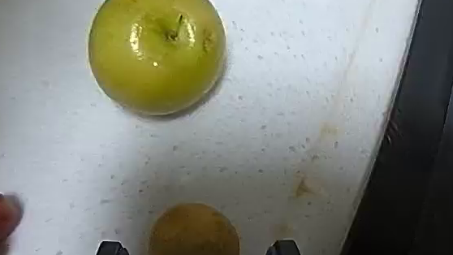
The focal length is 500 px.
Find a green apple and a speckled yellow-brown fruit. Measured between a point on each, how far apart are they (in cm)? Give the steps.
Green apple: at (155, 36), depth ≈ 15.9 cm
Speckled yellow-brown fruit: at (191, 241), depth ≈ 13.5 cm
Offset across the image ≈ 6.1 cm
Depth offset = 15.9 - 13.5 = 2.4 cm
Straight-line distance = √(offset across the image² + depth offset²) = √(6.1² + 2.4²) = 6.6 cm
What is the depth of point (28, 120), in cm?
19.8
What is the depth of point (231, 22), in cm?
21.5
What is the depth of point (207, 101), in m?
0.19
